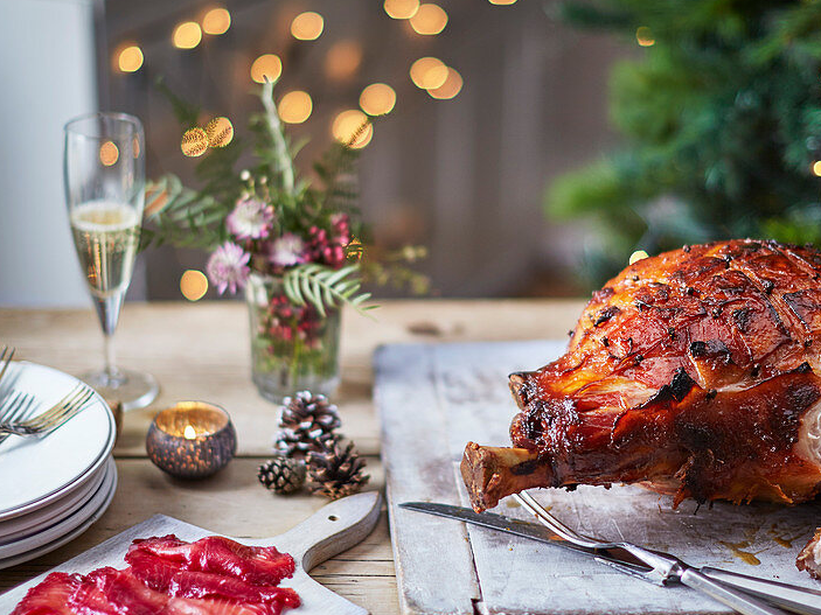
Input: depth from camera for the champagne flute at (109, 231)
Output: Around 114.1 centimetres.
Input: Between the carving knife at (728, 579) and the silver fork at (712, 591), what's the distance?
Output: Around 1.5 centimetres.
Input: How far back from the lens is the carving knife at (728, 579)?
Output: Around 96.3 centimetres.
